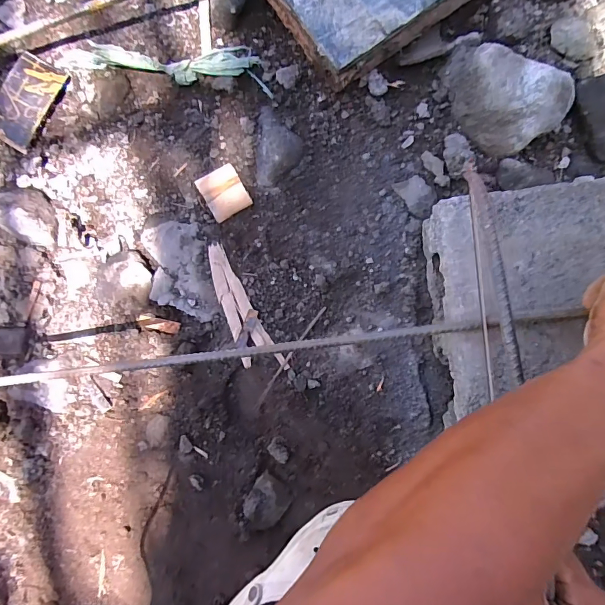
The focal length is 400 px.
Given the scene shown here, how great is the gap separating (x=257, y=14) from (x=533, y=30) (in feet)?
1.236

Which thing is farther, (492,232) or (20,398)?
(20,398)

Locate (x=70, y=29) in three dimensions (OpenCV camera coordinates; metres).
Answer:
(-0.322, -0.379, 0.556)

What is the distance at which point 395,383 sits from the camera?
0.509 meters

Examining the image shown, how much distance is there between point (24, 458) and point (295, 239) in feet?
1.501

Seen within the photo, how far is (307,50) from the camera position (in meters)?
0.528

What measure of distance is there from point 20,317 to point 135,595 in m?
0.393

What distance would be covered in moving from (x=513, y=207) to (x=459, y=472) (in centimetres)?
30.6

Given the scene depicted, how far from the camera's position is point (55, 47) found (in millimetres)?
555

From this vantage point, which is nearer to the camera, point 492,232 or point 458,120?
point 492,232

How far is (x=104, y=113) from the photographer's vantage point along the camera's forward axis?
0.558 m

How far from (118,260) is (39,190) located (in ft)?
0.484

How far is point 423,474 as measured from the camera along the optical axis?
0.190 m

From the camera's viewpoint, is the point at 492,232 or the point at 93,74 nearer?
the point at 492,232

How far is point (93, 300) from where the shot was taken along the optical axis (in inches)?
21.16

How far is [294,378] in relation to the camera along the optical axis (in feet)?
1.684

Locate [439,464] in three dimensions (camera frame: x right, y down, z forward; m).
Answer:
(0.066, 0.078, 0.192)

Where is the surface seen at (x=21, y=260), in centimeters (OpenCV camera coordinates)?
(-37.8, -5.7, 54.0)

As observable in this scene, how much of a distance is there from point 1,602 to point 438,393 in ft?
2.176

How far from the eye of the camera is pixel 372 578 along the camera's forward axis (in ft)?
0.472

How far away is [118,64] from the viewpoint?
532 millimetres
